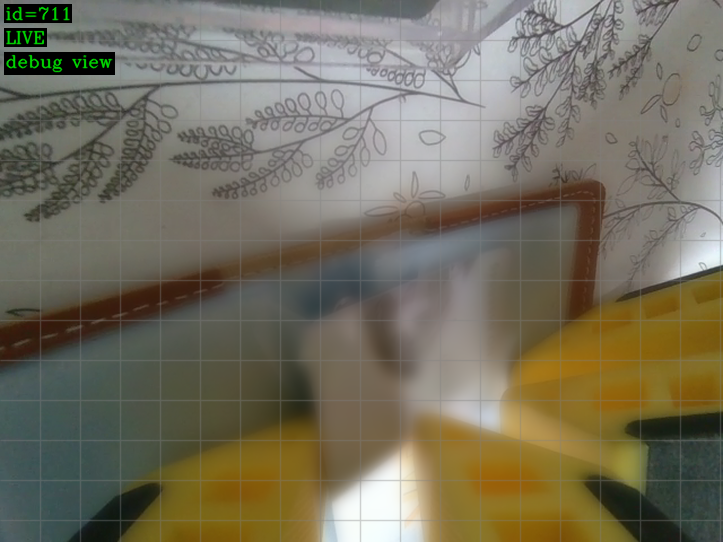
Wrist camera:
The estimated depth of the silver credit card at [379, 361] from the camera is 8.7cm.
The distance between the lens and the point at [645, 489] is 7.2cm.
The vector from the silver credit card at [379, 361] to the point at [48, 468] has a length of 5.7cm.
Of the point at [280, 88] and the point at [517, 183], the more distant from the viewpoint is the point at [517, 183].
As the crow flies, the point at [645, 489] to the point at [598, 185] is 7.5cm.
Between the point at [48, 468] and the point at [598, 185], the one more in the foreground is the point at [48, 468].
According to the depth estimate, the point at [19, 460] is 6.6cm from the camera.
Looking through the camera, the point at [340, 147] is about 8.1cm away.
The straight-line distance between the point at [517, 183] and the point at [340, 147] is 4.9cm.
